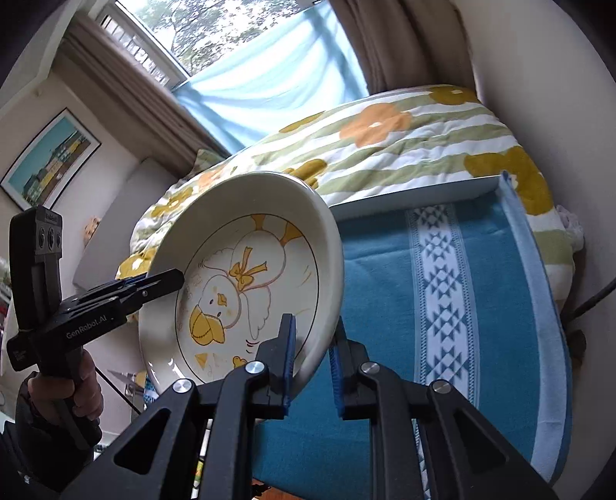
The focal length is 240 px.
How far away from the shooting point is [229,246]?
0.182 m

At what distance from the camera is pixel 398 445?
1.70 inches

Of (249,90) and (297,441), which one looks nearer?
(297,441)

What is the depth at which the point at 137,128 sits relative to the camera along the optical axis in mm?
1169

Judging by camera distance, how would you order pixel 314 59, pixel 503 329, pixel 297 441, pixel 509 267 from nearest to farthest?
pixel 503 329 < pixel 509 267 < pixel 297 441 < pixel 314 59

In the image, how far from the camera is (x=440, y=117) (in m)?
0.616

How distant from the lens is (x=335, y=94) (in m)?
1.125

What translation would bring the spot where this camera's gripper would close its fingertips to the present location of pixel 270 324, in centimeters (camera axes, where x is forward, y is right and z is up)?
(1.1, -2.4, -0.1)

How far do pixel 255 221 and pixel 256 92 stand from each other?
143.1 cm

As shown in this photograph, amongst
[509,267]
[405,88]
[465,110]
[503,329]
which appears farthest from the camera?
[405,88]

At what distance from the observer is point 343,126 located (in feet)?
2.746

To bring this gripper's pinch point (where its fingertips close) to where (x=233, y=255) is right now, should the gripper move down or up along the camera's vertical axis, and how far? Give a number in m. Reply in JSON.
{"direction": "up", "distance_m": 0.042}

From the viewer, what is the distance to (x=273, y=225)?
0.168 m

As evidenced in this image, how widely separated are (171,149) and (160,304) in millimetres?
1737

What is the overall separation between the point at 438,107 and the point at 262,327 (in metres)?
0.937

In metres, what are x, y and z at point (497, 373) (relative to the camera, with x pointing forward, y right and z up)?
(0.157, 0.186, -0.109)

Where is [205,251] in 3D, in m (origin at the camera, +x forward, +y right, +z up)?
(0.192, -0.088, 0.010)

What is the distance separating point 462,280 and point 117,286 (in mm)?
357

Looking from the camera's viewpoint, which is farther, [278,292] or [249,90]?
[249,90]

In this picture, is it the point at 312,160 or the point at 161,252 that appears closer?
the point at 161,252

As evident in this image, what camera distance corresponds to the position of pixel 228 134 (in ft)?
4.741

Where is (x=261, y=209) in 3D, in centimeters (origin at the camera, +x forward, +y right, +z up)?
(17.2, -3.4, 4.0)

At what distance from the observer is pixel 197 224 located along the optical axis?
0.189 meters

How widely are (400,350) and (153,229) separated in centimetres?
136.7

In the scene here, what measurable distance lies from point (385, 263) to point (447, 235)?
0.089 meters

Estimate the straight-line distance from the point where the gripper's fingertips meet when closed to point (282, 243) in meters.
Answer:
0.060

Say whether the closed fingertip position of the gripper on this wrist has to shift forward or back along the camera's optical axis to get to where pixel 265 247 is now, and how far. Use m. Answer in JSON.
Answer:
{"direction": "forward", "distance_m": 0.036}
